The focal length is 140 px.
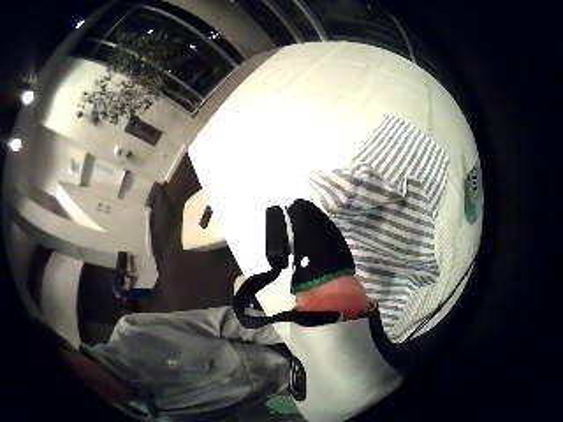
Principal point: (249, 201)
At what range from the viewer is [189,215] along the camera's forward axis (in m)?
1.082

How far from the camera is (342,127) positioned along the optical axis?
218 mm

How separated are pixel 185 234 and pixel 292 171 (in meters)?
1.050

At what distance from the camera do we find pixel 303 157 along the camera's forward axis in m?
0.259

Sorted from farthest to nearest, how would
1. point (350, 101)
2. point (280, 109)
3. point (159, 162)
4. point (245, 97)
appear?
point (159, 162), point (245, 97), point (280, 109), point (350, 101)

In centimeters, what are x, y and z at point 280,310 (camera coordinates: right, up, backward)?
(5.4, -19.2, -19.6)

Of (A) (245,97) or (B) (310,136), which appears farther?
(A) (245,97)

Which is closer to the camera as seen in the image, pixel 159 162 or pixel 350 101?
pixel 350 101

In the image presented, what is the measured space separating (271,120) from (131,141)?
9.696 feet

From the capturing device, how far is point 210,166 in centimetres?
47.4

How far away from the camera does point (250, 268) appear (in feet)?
0.862

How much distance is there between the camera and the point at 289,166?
0.275 metres

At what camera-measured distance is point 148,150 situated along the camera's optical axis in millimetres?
2230

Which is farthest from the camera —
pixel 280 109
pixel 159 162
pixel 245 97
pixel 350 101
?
pixel 159 162

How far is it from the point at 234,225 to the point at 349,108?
379mm

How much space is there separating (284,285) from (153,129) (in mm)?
2996

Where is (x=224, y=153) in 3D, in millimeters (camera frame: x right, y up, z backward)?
(-86, 161, -439)

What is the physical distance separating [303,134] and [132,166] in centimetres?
332.6

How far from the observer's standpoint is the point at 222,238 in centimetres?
76.6

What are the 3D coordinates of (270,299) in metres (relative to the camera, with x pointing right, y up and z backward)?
(0.037, -0.181, -0.215)

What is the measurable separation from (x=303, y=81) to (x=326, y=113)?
7.50 inches

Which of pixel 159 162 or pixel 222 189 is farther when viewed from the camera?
pixel 159 162

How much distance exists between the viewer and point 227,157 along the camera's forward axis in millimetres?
422
